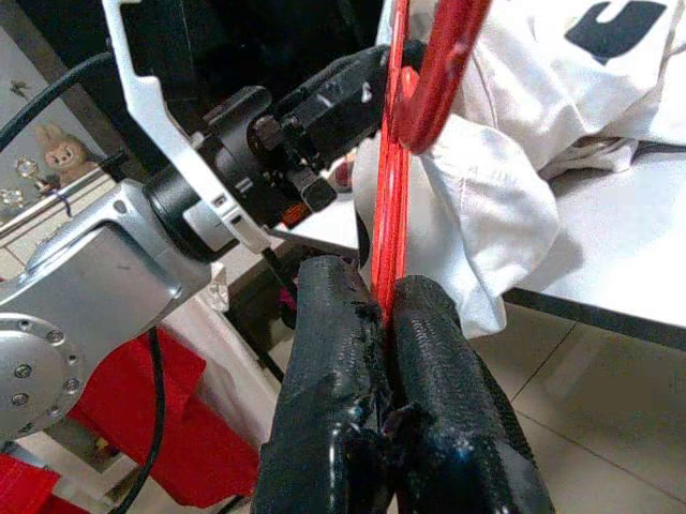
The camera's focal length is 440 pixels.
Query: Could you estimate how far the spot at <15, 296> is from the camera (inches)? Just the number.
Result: 7
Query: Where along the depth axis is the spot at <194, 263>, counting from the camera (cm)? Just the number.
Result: 20
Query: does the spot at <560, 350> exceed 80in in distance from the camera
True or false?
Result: false
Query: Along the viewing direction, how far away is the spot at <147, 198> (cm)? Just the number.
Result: 19
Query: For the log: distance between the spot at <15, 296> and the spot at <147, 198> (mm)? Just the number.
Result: 63
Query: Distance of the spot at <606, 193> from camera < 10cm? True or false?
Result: false
